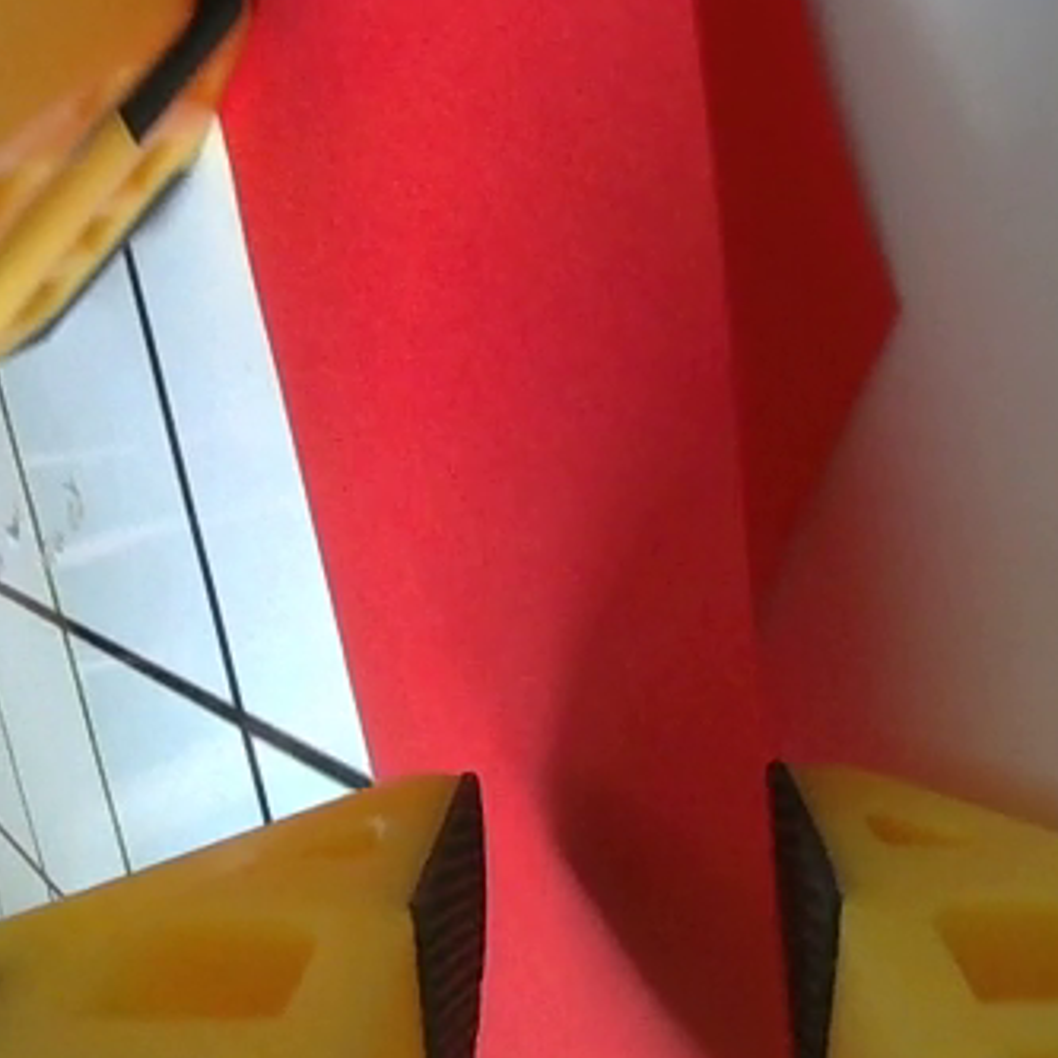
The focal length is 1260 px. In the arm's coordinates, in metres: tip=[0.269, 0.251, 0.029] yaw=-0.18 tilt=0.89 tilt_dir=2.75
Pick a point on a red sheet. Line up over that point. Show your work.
Red sheet: pixel (573, 278)
Where the gripper would land: (739, 767)
Error right in the image ≈ -0.021 m
Error up in the image ≈ 0.037 m
Image right, in the arm's axes = (cos(yaw), sin(yaw)) = (cos(-0.18), sin(-0.18)) = (0.984, -0.179)
Image up, in the arm's axes = (-sin(yaw), cos(yaw)) = (0.179, 0.984)
Move = error right × image right + error up × image up = -0.021 × (0.984, -0.179) + 0.037 × (0.179, 0.984) = (-0.014, 0.040) m
Target = tip + move = (0.269, 0.251) + (-0.014, 0.040) = (0.255, 0.291) m
Length of the move = √((-0.014)² + 0.040²) = 0.042 m
Lined up already (within 0.02 m)? 0.042 ≥ 0.02, so no
